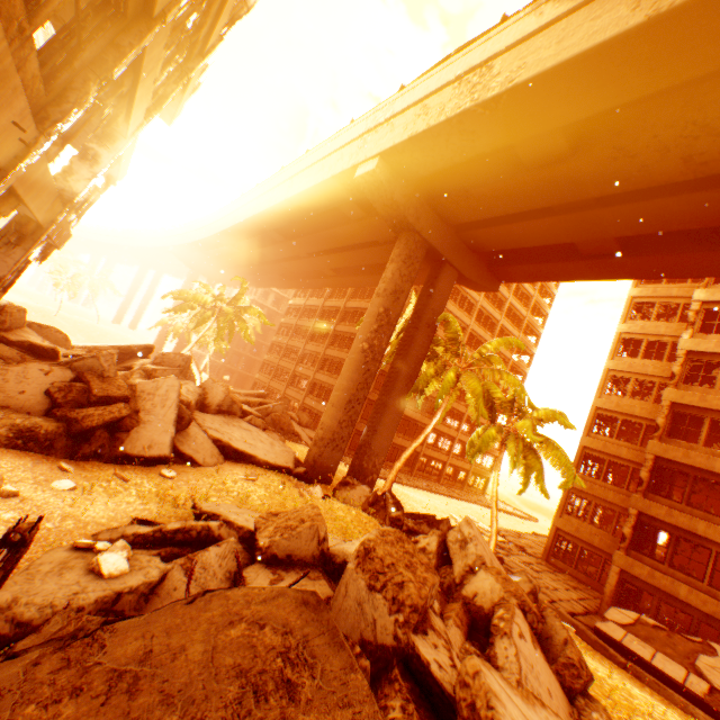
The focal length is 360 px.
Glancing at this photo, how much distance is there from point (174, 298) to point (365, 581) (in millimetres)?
29581

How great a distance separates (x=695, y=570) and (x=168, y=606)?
1475 inches

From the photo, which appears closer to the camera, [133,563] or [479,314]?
[133,563]

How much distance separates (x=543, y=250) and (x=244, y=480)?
61.0 feet

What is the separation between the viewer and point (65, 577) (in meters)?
4.66

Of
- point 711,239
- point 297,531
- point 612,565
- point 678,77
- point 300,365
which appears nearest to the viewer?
point 297,531

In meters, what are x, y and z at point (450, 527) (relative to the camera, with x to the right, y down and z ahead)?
(3.55, 6.54, 14.09)

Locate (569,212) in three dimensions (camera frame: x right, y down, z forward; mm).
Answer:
(8851, -6241, 15188)

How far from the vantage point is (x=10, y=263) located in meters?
8.23

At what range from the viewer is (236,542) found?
654 cm

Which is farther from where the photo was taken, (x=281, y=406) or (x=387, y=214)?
(x=281, y=406)

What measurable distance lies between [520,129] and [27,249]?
14799mm

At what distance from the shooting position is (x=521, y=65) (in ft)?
36.0

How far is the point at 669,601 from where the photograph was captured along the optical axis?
1658 cm

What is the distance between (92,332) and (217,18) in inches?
2379

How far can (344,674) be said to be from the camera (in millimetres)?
2756

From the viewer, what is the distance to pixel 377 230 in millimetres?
23094

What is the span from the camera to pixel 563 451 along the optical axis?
51.3 ft

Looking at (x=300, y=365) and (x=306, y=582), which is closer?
(x=306, y=582)

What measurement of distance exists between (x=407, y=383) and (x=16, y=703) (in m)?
18.1

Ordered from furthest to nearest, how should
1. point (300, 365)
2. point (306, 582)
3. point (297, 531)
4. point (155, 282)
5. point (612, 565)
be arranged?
1. point (155, 282)
2. point (300, 365)
3. point (612, 565)
4. point (297, 531)
5. point (306, 582)

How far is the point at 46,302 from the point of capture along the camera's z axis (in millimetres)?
61750

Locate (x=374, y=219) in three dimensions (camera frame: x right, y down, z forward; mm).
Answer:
(861, -8578, 22047)
